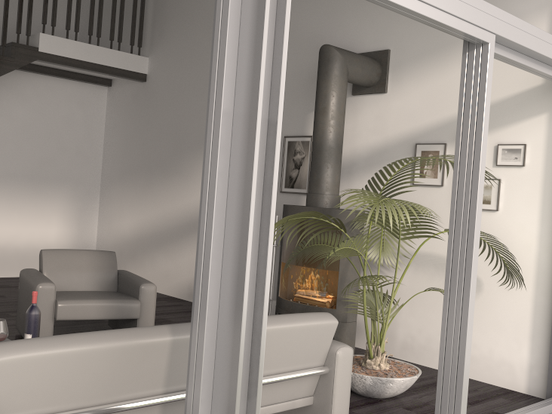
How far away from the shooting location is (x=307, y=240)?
521 cm

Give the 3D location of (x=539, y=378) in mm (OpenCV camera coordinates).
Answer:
(1894, 1231, 4890)

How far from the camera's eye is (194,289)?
250cm

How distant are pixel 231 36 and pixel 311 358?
70.9 inches

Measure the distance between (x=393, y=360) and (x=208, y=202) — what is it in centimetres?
290

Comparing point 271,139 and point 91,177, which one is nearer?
point 271,139

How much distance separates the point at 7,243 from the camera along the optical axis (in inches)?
337

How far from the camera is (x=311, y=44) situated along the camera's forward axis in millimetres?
6633

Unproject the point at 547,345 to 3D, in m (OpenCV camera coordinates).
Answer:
(1.94, 0.99, 4.85)

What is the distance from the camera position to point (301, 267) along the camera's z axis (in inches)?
238

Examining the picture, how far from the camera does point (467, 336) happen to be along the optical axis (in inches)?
137

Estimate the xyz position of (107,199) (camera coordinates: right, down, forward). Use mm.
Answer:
(-2362, -106, 9282)

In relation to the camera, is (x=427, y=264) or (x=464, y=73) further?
(x=427, y=264)

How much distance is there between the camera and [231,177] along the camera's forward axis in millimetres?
2381

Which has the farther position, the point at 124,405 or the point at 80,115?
the point at 80,115

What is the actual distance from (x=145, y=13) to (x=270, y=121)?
702cm

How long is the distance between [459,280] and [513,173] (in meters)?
1.88

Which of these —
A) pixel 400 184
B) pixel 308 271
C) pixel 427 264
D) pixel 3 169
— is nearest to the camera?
pixel 400 184

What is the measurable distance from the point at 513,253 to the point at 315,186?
1636 mm

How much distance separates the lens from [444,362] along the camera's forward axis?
140 inches

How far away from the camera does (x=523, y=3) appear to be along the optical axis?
509 cm

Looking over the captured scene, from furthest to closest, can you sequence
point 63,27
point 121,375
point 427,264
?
point 63,27 → point 427,264 → point 121,375

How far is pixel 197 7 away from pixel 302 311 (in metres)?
4.23
